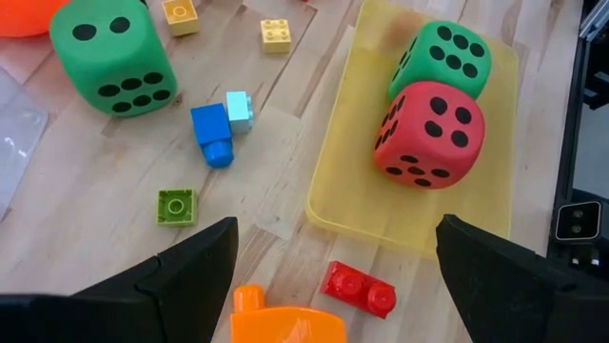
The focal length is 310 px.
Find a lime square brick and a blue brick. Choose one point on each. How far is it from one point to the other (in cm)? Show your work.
Lime square brick: at (176, 209), depth ≈ 28.4 cm
Blue brick: at (210, 119), depth ≈ 29.9 cm
Difference in the image plane ≈ 8.9 cm
Depth difference = 29.9 - 28.4 = 1.5 cm
Distance = √(difference in the image plane² + depth difference²) = √(8.9² + 1.5²) = 9.0 cm
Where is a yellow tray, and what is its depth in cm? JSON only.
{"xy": [360, 205], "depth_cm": 33.1}
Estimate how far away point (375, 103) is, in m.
0.37
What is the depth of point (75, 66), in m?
0.25
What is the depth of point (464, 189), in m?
0.35
